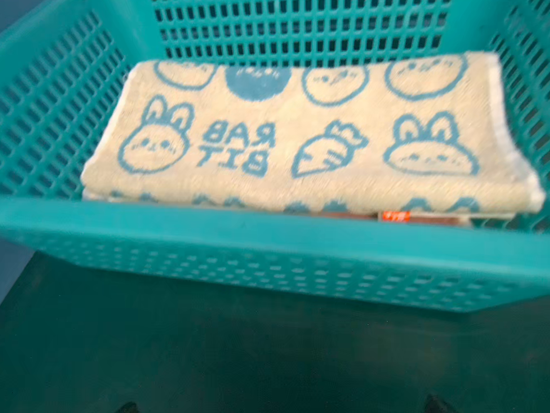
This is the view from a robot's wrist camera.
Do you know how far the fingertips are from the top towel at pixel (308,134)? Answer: Approximately 14.7 cm.
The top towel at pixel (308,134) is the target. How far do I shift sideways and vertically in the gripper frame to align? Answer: Right 2.1 cm; up 5.9 cm.
